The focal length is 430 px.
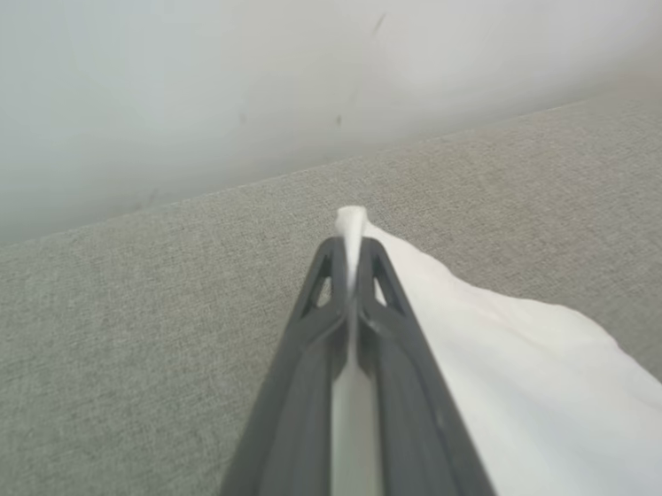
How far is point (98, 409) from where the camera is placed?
138 millimetres

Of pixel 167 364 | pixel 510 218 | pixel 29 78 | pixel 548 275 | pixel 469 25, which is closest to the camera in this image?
pixel 167 364

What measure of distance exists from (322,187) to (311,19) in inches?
6.44

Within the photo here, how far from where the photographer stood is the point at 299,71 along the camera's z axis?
0.34 meters

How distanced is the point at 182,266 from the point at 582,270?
0.616ft

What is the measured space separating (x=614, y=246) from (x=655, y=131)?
0.14 m

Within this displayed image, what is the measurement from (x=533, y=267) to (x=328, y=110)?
0.24 metres

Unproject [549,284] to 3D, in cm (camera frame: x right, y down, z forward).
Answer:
(10.1, 1.7, 19.7)

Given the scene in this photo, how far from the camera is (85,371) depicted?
0.15 metres

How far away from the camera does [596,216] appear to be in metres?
0.24

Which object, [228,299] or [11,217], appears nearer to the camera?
[228,299]

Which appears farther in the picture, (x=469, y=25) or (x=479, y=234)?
(x=469, y=25)

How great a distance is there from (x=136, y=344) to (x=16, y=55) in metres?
0.22

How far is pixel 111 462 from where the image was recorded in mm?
128

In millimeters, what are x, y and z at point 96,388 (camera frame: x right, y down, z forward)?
(-78, 47, 142)

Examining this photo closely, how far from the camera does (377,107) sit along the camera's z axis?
400mm

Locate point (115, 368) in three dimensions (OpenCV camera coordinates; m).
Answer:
(-0.074, 0.041, 0.148)

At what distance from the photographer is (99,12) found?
0.847 ft

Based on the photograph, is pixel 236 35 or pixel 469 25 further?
pixel 469 25

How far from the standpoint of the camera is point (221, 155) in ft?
1.19

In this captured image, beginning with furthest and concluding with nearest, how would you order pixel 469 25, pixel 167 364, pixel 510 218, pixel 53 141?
pixel 469 25
pixel 53 141
pixel 510 218
pixel 167 364

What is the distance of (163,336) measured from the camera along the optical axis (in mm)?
159
